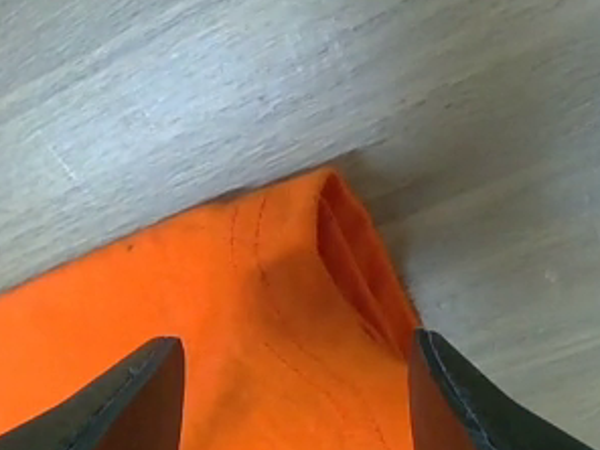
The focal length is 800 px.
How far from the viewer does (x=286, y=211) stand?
0.573 feet

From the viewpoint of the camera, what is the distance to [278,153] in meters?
0.183

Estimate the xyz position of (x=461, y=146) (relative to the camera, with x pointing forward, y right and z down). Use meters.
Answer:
(0.172, 0.035, -0.017)

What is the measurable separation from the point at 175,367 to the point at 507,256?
8.0 centimetres

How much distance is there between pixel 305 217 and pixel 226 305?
1.25 inches

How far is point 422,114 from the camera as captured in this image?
0.173 meters

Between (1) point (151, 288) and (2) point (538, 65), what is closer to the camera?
(2) point (538, 65)

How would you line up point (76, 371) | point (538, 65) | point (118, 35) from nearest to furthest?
point (538, 65), point (118, 35), point (76, 371)

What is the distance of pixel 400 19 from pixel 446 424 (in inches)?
3.75

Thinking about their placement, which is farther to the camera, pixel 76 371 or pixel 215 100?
pixel 76 371

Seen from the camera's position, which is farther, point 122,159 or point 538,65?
point 122,159

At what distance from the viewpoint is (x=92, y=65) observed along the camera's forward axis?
188mm

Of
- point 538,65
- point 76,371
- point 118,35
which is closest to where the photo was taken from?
point 538,65

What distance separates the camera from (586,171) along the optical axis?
6.58 inches

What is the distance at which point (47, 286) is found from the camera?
207 mm

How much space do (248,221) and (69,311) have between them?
0.191 feet

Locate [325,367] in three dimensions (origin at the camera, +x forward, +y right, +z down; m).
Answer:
(0.188, 0.006, 0.034)

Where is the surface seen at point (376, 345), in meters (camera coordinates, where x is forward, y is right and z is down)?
(0.183, 0.017, 0.028)

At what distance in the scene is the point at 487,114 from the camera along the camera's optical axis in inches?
6.65

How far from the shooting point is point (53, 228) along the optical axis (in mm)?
204

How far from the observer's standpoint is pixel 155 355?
131 millimetres
